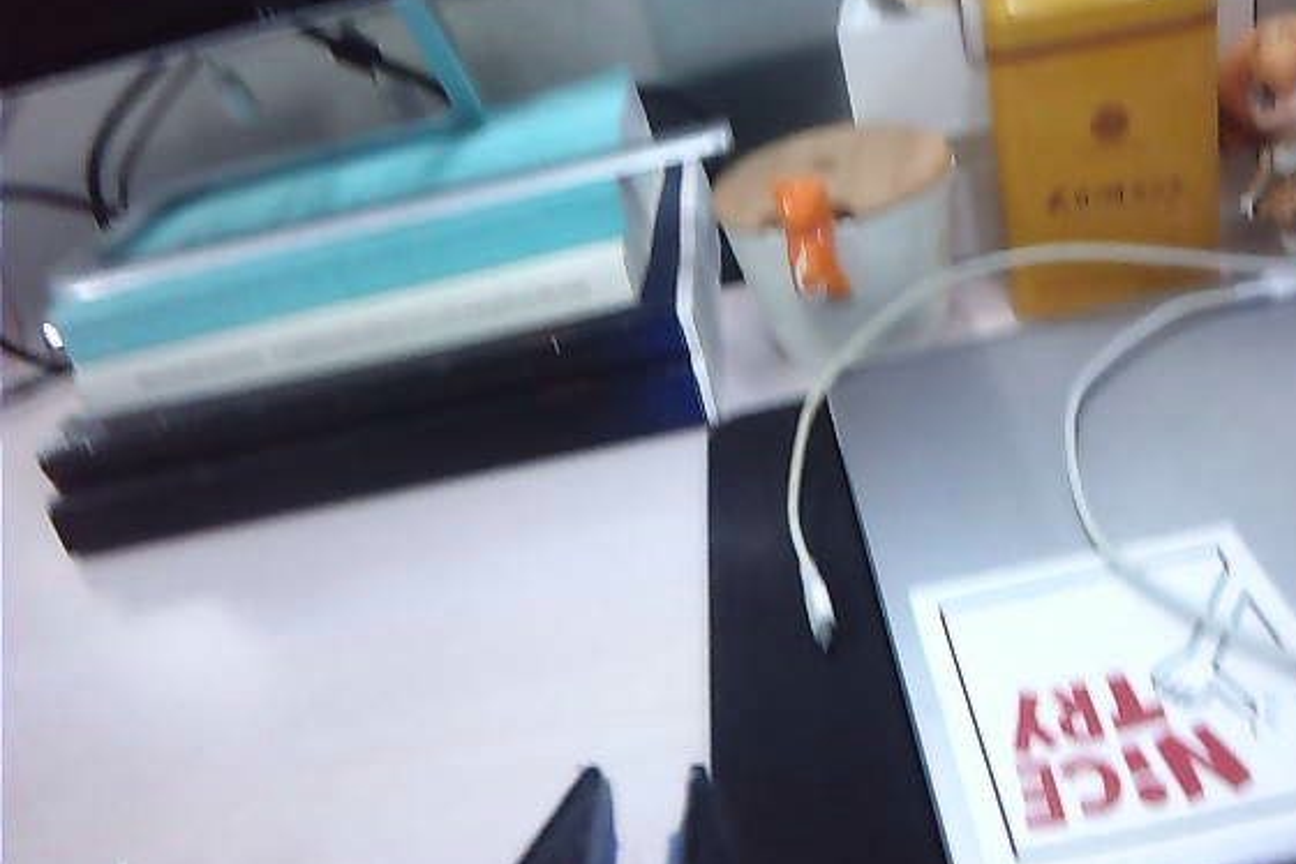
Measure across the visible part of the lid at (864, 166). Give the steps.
Real span ≈ 10.1 cm
Opposite edges: (716, 187), (950, 155)
Apparent span = sqrt((950 - 716)^2 + (187 - 155)^2) = 236 px
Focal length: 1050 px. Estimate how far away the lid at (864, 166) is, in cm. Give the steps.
Distance = focal length * real span / apparent span = 1050 * 10.1 / 236 = 44.9 cm
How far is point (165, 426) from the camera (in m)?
0.462
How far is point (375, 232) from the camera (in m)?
0.458
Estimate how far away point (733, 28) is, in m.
0.637
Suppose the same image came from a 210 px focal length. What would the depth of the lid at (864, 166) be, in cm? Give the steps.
Distance = focal length * real span / apparent span = 210 * 10.1 / 236 = 9.0 cm
